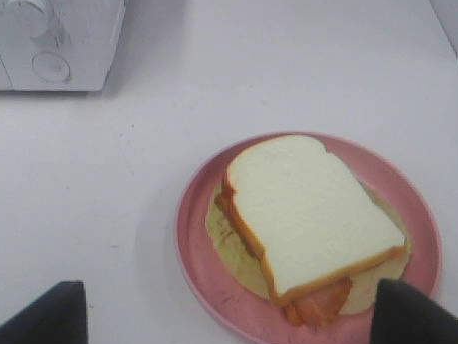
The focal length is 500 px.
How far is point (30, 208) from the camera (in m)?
0.45
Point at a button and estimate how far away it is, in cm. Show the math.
Pixel: (51, 66)
Edges: (32, 67), (69, 67)
Span in the image = 69 - 32 = 37 px
Actual span: about 3.6 cm
Depth = focal length * actual span / span in the image = 500 * 3.6 / 37 = 48.6 cm
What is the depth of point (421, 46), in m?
0.61
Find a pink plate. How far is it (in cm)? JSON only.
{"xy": [247, 314], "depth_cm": 37.4}
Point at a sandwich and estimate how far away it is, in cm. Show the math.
Pixel: (301, 232)
Edges: (249, 289), (355, 176)
Span in the image = sqrt((355 - 249)^2 + (289 - 176)^2) = 155 px
Actual span: about 12.2 cm
Depth = focal length * actual span / span in the image = 500 * 12.2 / 155 = 39.4 cm
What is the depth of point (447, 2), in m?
0.62
